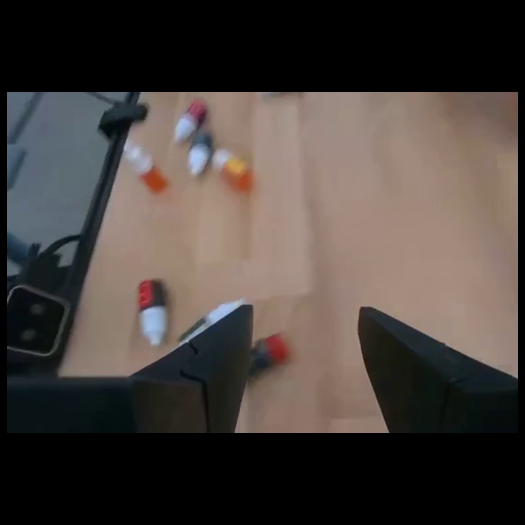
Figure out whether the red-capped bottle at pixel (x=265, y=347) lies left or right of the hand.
Left

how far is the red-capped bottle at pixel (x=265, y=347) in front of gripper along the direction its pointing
Approx. 6.4 centimetres

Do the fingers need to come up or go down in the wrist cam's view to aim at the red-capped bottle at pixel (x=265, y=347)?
Down

